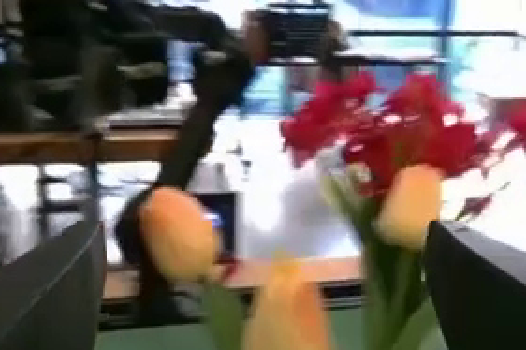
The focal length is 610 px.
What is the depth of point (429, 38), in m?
4.828
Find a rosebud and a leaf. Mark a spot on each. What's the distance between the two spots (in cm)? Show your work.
Rosebud: at (178, 231), depth ≈ 29.3 cm
Leaf: at (223, 306), depth ≈ 31.0 cm
Gap across the image ≈ 4.6 cm
Depth gap = 31.0 − 29.3 = 1.7 cm
Distance = √(gap across the image² + depth gap²) = √(4.6² + 1.7²) = 4.9 cm
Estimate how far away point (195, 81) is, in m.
0.809
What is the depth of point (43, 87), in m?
0.499
